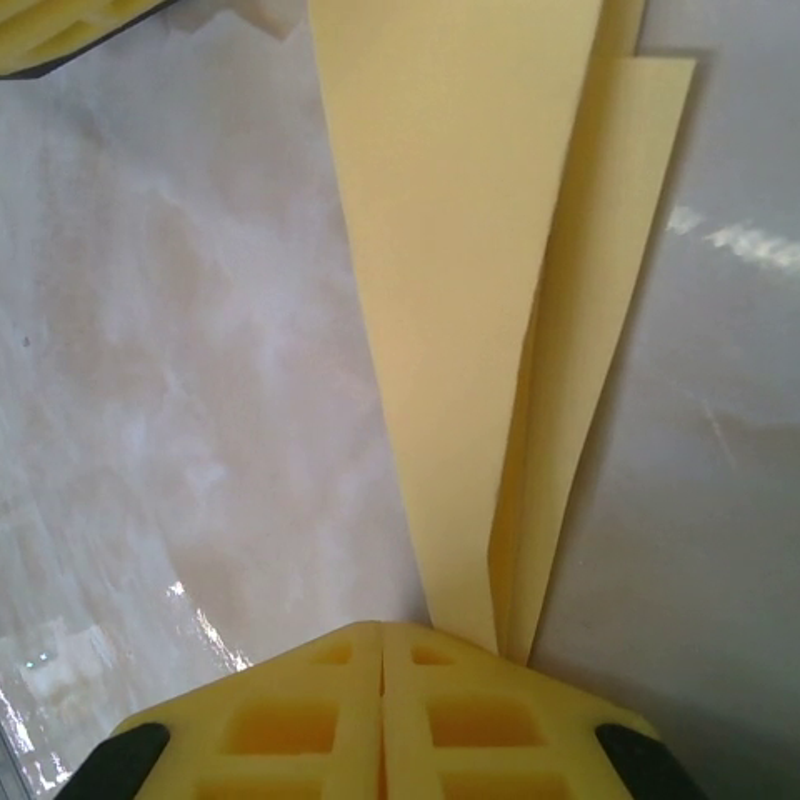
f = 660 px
Question: How far is the yellow paper at (452,99) beyond where the jaws currently end, along the gripper axis? (Unit: mm) Digits only.
Answer: 14

Question: Estimate the left/right move needed to align the gripper with the yellow paper at (452,99). (Unit: mm)
Answer: right by 7

Question: Compute the up-down displacement of the yellow paper at (452,99) from the gripper's pointing axis in the gripper frame. (Unit: mm)
Answer: up by 72

